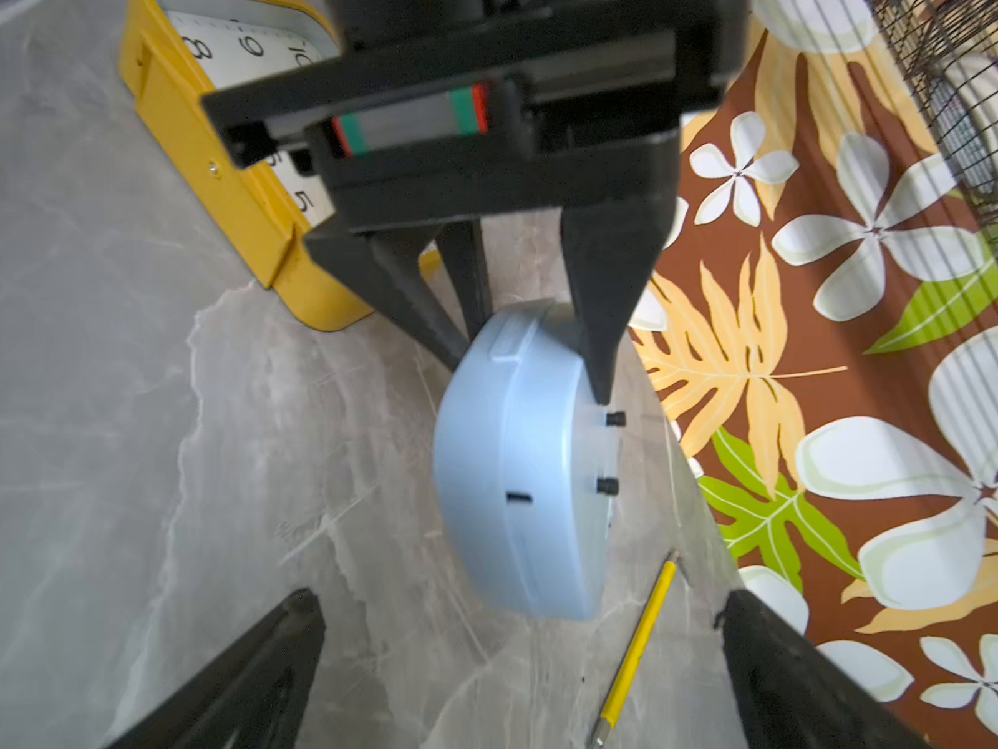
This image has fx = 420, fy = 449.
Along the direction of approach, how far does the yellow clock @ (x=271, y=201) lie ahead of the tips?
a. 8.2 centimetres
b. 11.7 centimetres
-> b.
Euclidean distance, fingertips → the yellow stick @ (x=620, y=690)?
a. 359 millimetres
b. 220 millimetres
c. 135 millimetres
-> b.
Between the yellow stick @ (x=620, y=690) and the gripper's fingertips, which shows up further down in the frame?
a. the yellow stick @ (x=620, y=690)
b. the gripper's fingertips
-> a.
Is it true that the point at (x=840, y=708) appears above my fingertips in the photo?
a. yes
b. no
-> b.
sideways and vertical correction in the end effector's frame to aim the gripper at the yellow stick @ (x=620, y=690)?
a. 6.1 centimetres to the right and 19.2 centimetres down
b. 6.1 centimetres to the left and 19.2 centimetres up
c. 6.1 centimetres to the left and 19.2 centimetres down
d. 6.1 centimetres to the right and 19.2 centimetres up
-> a.
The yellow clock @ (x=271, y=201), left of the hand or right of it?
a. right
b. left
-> b.
